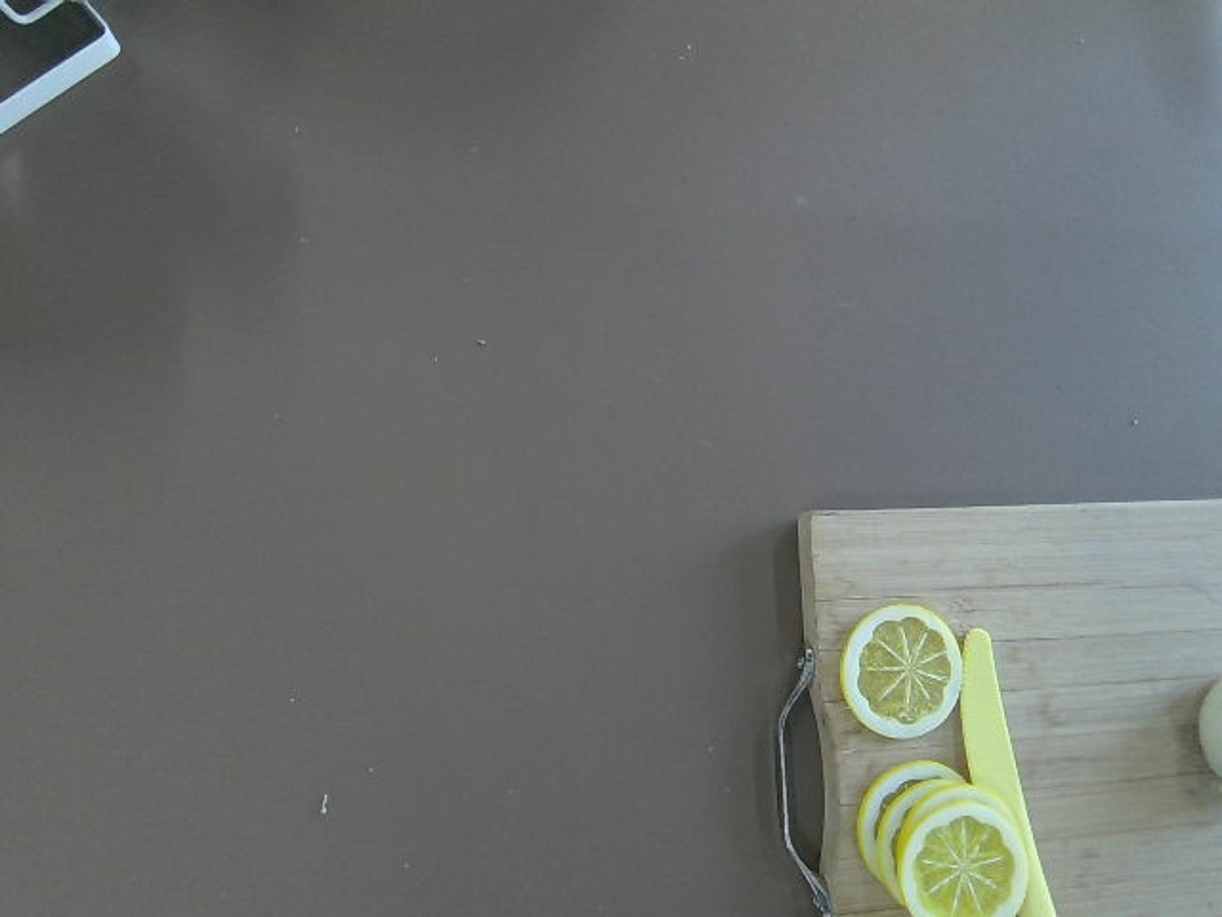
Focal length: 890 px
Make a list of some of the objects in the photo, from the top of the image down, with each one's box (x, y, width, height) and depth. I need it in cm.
- white plastic object: [0, 0, 120, 134]; 38.2 cm
- wooden cutting board: [800, 501, 422, 416]; 42.2 cm
- yellow lemon slice: [840, 606, 122, 133]; 39.6 cm
- yellow knife: [960, 629, 96, 288]; 39.5 cm
- white round object: [1199, 680, 23, 96]; 41.5 cm
- yellow lemon slice: [855, 760, 107, 117]; 38.7 cm
- yellow lemon slice: [874, 778, 81, 126]; 37.9 cm
- yellow lemon slice: [905, 783, 107, 42]; 37.8 cm
- yellow lemon slice: [897, 800, 132, 117]; 37.2 cm

